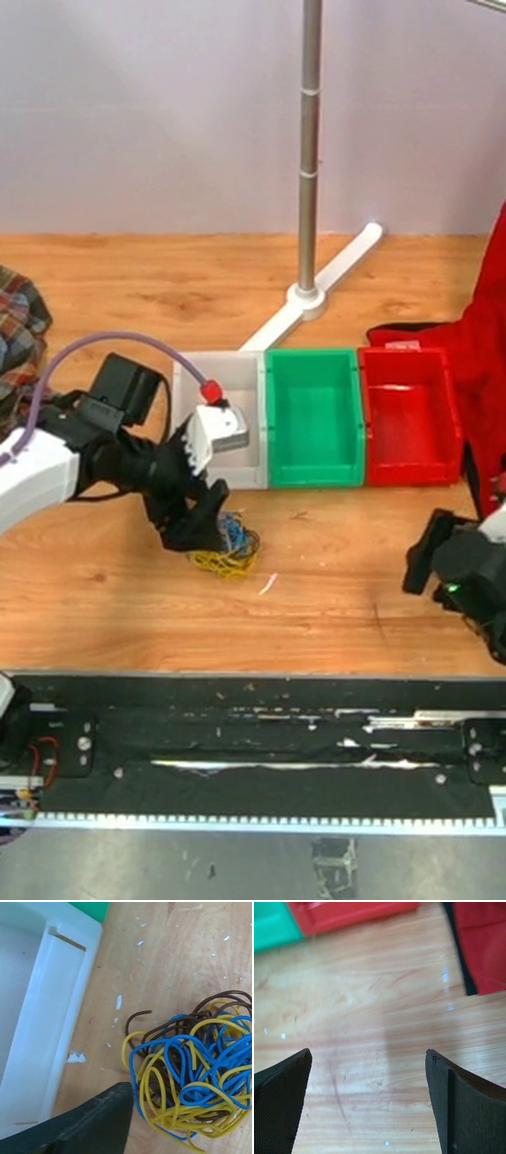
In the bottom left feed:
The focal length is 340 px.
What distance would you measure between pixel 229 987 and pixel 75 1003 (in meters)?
0.096

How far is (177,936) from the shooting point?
214mm

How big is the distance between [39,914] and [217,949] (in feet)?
0.350

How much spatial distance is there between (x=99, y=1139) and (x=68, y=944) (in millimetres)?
99

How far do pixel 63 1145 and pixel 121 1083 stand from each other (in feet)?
0.223

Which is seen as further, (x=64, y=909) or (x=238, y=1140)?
(x=238, y=1140)

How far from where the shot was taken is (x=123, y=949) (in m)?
0.215

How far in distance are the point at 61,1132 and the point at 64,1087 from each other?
0.122m

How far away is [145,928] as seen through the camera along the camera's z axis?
215mm

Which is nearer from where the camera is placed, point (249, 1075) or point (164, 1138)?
point (249, 1075)

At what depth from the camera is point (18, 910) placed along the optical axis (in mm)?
167

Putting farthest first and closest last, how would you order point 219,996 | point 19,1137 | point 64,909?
1. point 219,996
2. point 64,909
3. point 19,1137

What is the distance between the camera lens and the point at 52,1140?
89mm

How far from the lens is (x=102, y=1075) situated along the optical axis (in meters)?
0.215

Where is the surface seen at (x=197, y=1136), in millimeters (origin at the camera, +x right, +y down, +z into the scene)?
(46, 71, 214)

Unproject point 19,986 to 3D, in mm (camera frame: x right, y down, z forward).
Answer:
(-58, -23, 214)

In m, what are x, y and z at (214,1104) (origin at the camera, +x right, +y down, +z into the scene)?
(0.045, 0.039, 0.168)

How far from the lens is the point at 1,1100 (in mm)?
170

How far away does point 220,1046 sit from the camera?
17.3cm

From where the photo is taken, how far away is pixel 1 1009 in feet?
0.704

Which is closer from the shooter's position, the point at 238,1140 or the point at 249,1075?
the point at 249,1075

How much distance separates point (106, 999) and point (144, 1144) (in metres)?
0.093

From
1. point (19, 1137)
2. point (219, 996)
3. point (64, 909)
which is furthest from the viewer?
point (219, 996)
